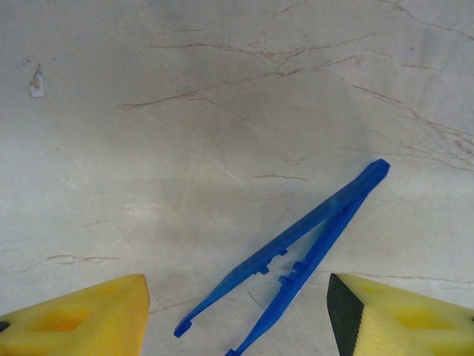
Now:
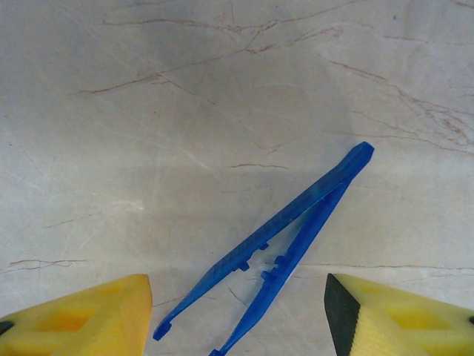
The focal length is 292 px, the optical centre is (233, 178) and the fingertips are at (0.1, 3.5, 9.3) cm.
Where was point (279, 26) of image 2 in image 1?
[306, 53]
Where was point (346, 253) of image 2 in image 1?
[360, 262]
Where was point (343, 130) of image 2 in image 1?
[361, 147]
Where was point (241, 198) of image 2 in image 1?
[264, 206]
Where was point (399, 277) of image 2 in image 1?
[410, 287]
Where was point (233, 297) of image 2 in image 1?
[251, 300]
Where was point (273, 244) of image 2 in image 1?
[292, 250]
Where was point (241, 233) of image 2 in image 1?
[262, 239]
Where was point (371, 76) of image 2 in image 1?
[388, 100]
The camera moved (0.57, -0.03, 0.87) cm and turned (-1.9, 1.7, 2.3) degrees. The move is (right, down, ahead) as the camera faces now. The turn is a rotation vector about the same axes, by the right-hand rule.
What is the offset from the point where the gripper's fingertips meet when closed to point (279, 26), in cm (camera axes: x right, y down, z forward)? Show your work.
In image 1: (306, 53)
Lens distortion: small
With the camera's turn undone = (306, 53) rotated by (1.9, -1.7, -2.3) degrees = (293, 40)
Disparity in x = 293 - 279 = 14 px
Pixels from centre = 293 - 233 = 60 px
Depth = (focal length * move right - pixels from centre * move ahead) / disparity = (292 * 0.57 - 60 * 0.87) / 14 = (166.44 - 52.2) / 14 = 114.24 / 14 = 8.2 cm
Right of the camera = (x - centre x) * depth / focal length = (279 - 233) * 8.2 / 292 = 1.3 cm
Down from the camera = (y - centre y) * depth / focal length = (26 - 178) * 8.2 / 292 = -4.3 cm
From the fingertips = (right, down, depth) - fingertips = (1.3, -4.3, 8.2) - (0.1, 3.5, 9.3) = (1.2, -7.8, -1.1) cm
Between the fingers? no
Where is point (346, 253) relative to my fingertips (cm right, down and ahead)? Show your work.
In image 1: (360, 262)
Lens distortion: small
With the camera's turn undone = (360, 262) rotated by (1.9, -1.7, -2.3) degrees = (352, 246)
Disparity in y = 246 - 253 = -7 px, too small to triangulate
Depth by eye: about 10.4 cm
Right of the camera = (x - centre x) * depth / focal length = (346 - 233) * 10.4 / 292 = 4.0 cm
Down from the camera = (y - centre y) * depth / focal length = (253 - 178) * 10.4 / 292 = 2.7 cm
From the fingertips = (right, down, depth) - fingertips = (4.0, 2.7, 10.4) - (0.1, 3.5, 9.3) = (3.9, -0.8, 1.1) cm
Between the fingers? maybe
